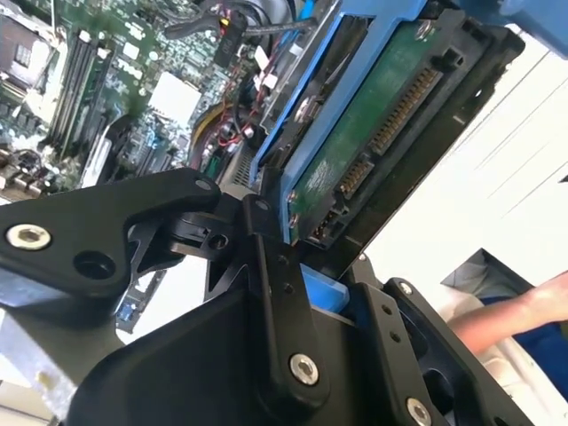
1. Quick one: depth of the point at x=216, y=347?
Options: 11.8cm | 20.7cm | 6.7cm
6.7cm
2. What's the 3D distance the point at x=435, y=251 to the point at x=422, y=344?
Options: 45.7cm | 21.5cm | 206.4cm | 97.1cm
45.7cm
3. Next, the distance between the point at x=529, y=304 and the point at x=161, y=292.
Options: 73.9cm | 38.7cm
73.9cm
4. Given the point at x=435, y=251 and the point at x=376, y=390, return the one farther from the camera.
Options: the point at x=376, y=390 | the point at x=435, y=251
the point at x=435, y=251
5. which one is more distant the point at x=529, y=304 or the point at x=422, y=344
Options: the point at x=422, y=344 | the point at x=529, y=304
the point at x=529, y=304
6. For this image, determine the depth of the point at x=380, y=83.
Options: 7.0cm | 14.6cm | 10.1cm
10.1cm
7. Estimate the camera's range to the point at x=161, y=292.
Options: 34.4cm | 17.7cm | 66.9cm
34.4cm
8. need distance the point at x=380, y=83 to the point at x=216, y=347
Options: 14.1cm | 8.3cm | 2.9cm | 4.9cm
8.3cm
